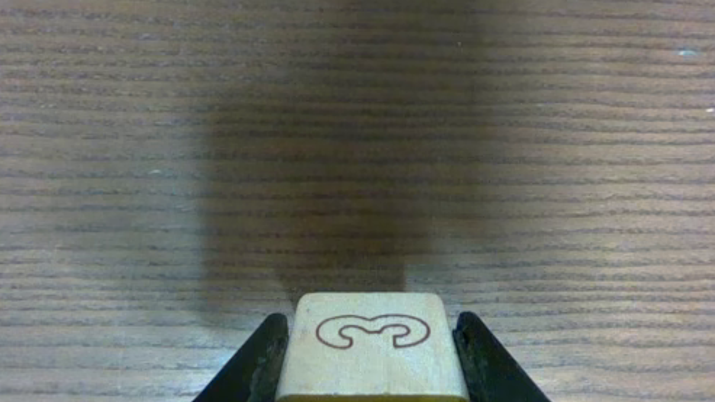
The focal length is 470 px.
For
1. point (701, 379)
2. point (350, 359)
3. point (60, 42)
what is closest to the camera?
point (350, 359)

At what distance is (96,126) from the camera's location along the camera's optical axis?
0.382 ft

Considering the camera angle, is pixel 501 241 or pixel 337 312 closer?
pixel 337 312

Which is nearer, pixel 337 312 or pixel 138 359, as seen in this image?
pixel 337 312

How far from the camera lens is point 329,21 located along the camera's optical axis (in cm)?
11.8

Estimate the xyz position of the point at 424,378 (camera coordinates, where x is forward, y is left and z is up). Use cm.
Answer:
(7.9, -1.1, -2.9)

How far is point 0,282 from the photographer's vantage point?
4.65 inches

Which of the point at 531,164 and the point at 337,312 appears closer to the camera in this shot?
the point at 337,312

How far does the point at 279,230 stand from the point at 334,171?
2.1 centimetres

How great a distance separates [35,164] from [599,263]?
0.491 ft

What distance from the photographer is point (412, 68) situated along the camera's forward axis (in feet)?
0.397

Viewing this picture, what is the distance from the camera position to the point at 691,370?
13.6 centimetres

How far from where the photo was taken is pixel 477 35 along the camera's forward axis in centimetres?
12.1

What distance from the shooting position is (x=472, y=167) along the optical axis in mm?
125

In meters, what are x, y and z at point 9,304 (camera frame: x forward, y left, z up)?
(0.119, 0.087, -0.026)

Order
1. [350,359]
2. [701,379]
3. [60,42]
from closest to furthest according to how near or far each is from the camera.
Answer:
[350,359]
[60,42]
[701,379]

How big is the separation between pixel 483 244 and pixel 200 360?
0.080m

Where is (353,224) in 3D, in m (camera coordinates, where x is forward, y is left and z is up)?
(0.124, 0.001, -0.006)

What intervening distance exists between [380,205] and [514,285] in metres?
0.043

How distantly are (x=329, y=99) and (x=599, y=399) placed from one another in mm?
112

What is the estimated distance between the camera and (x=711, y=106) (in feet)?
0.421

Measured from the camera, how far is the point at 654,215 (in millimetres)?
130
